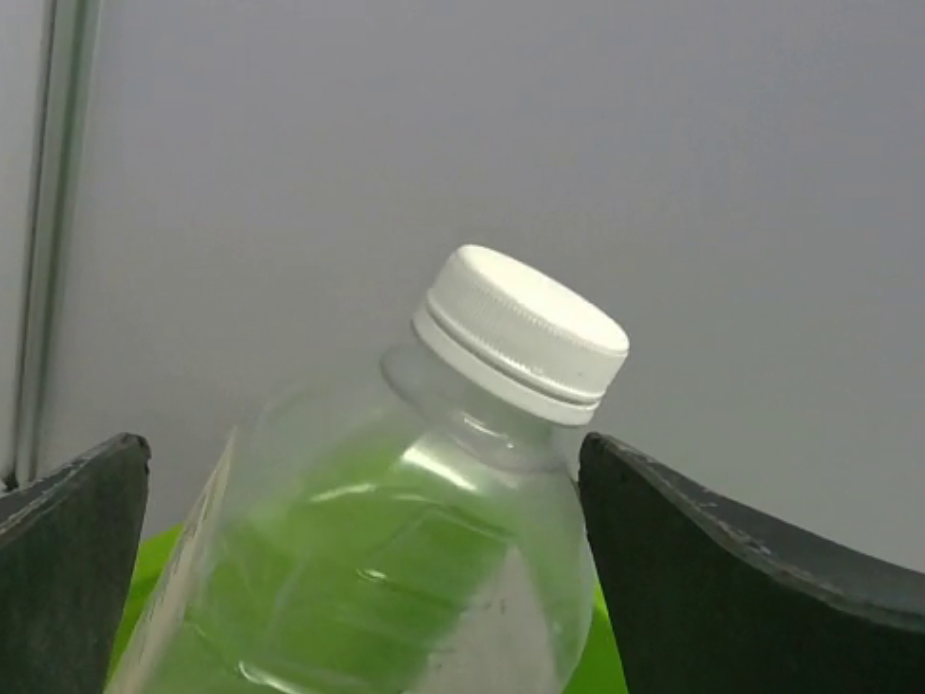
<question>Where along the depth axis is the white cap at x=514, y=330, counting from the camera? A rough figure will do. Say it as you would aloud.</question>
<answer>Fourteen centimetres.</answer>
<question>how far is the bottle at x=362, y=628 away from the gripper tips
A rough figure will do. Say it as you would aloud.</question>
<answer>Three centimetres.</answer>
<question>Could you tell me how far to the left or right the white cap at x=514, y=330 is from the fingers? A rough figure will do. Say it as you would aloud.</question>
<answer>Three centimetres right.</answer>
